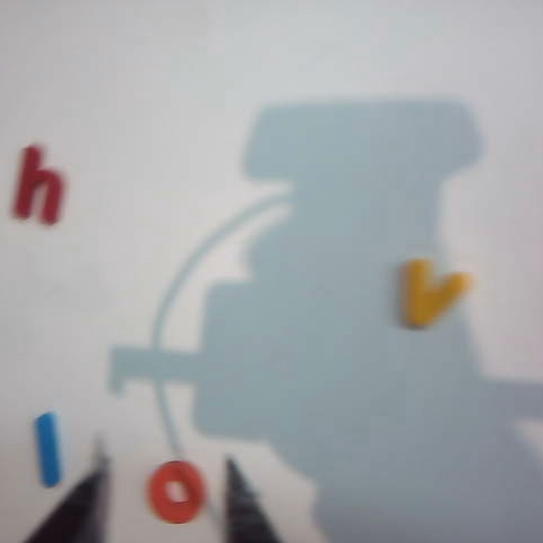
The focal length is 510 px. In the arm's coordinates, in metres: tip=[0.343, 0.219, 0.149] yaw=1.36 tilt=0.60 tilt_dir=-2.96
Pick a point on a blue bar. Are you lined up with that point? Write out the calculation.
Blue bar: pixel (46, 438)
Spot straight below the gripper: (266, 364)
Gap right in the picture: about -0.094 m
Gap up in the picture: about -0.038 m
Picture right, in the arm's axes = (cos(yaw), sin(yaw)) = (cos(1.36), sin(1.36)) = (0.209, 0.978)
Picture up, in the arm's axes = (-sin(yaw), cos(yaw)) = (-0.978, 0.209)
Move = gap right * picture right + gap up * picture up = -0.094 * (0.209, 0.978) + (-0.038) * (-0.978, 0.209) = (0.018, -0.100) m
Goal = tip + move = (0.343, 0.219) + (0.018, -0.100) = (0.361, 0.119) m
Length of the move = sqrt(0.018^2 + (-0.100)^2) = 0.102 m
Lined up (within 0.02 m)? 0.102 >= 0.02, so no
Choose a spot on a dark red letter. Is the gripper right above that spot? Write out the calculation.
Dark red letter: pixel (34, 175)
Spot straight below the gripper: (266, 364)
Gap right in the picture: about -0.099 m
Gap up in the picture: about 0.075 m
Picture right, in the arm's axes = (cos(yaw), sin(yaw)) = (cos(1.36), sin(1.36)) = (0.209, 0.978)
Picture up, in the arm's axes = (-sin(yaw), cos(yaw)) = (-0.978, 0.209)
Move = gap right * picture right + gap up * picture up = -0.099 * (0.209, 0.978) + 0.075 * (-0.978, 0.209) = (-0.094, -0.081) m
Goal = tip + move = (0.343, 0.219) + (-0.094, -0.081) = (0.249, 0.138) m
Length of the move = sqrt((-0.094)^2 + (-0.081)^2) = 0.124 m
Lined up (within 0.02 m)? 0.124 >= 0.02, so no
